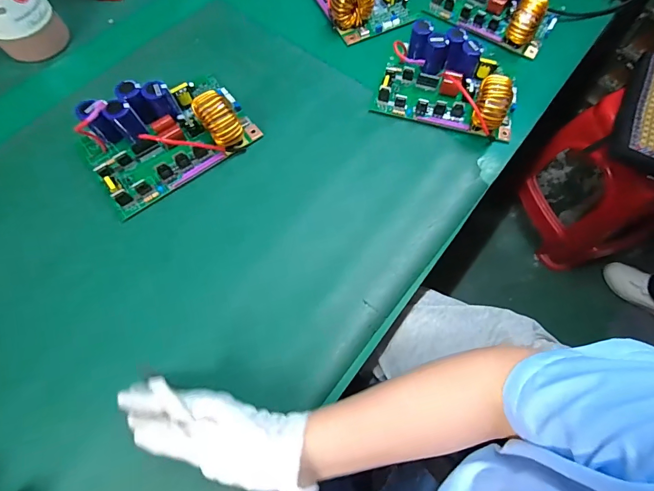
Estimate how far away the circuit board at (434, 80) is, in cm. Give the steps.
Endpoints: (386, 65), (516, 96)
True size: about 18.3 cm
Size in pixels = sqrt((516 - 386)^2 + (96 - 65)^2) = 134 px
Focal length: about 360 px
Depth = focal length * true size / size in pixels = 360 * 18.3 / 134 = 49.2 cm
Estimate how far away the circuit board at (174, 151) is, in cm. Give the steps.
Endpoints: (92, 169), (228, 89)
True size: about 19.7 cm
Size in pixels = sqrt((228 - 92)^2 + (169 - 89)^2) = 158 px
Depth = focal length * true size / size in pixels = 360 * 19.7 / 158 = 44.9 cm
